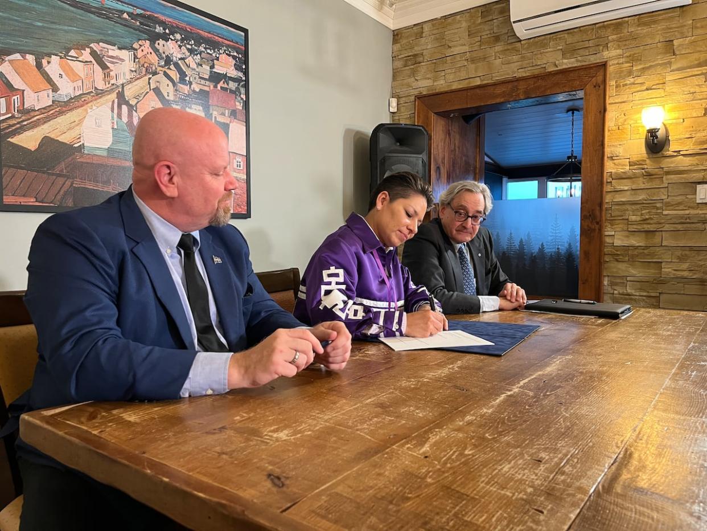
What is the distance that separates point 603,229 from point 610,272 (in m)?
0.29

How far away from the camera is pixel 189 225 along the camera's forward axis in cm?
117

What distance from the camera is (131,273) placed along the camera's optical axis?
101 cm

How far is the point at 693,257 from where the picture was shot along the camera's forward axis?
3064 millimetres

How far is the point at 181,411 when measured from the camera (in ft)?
2.69

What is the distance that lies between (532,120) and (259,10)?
3.71m

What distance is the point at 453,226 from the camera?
7.72 feet

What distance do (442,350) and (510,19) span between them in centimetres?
300

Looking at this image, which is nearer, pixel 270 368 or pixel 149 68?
pixel 270 368

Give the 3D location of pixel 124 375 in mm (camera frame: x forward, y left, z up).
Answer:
(855, 389, -187)

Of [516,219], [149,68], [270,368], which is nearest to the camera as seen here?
[270,368]

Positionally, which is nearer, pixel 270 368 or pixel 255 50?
pixel 270 368

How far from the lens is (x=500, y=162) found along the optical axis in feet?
25.6

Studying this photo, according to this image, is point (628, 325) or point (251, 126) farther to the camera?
point (251, 126)

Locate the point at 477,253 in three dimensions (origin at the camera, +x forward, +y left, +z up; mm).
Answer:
(2561, -631, 62)

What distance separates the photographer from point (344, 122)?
377 centimetres

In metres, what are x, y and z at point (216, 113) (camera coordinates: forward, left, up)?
(2.86, 0.78, 0.86)

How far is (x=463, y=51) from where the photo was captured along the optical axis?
3820 millimetres

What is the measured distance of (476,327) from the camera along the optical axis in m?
1.62

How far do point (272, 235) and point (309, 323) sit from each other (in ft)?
5.73

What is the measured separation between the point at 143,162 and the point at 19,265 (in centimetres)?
138

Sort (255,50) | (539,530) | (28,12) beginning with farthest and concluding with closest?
(255,50) → (28,12) → (539,530)

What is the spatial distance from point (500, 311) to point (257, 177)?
1.77 m
